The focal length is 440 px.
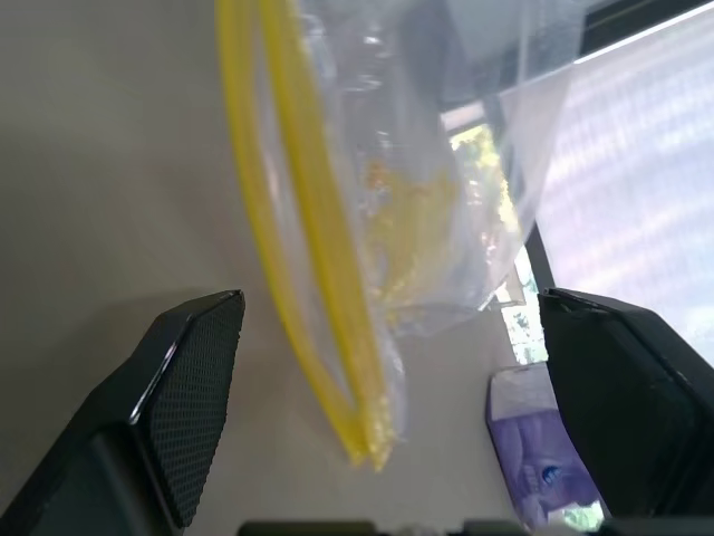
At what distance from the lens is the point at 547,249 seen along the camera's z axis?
0.82 meters

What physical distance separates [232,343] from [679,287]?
0.89 metres

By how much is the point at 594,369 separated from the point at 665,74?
3.084ft

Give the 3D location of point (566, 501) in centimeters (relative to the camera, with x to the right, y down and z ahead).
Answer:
(18.3, 19.9, 37.0)

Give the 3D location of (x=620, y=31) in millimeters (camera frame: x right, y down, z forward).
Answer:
(497, -437, 797)

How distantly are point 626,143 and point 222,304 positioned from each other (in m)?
0.91

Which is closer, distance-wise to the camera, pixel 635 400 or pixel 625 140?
pixel 635 400

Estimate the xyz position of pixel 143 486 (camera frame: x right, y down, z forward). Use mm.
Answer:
(-29, 30, 61)

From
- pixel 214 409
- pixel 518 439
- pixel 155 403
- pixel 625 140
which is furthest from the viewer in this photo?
pixel 625 140

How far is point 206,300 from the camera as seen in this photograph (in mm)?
88

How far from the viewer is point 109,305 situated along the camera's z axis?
92 mm

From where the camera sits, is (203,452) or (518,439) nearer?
(203,452)

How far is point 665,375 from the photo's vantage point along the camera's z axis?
63mm

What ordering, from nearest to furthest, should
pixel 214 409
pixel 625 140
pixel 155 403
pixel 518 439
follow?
pixel 155 403 < pixel 214 409 < pixel 518 439 < pixel 625 140

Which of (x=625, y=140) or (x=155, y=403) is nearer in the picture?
(x=155, y=403)

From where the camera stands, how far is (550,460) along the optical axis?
0.35 meters

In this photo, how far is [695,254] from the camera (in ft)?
2.45

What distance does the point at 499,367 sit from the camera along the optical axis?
499mm

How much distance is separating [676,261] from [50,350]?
922 mm

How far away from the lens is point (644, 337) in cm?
6.9

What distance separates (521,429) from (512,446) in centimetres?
1.7

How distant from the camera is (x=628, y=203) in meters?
0.79

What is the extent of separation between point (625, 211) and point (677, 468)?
864 millimetres
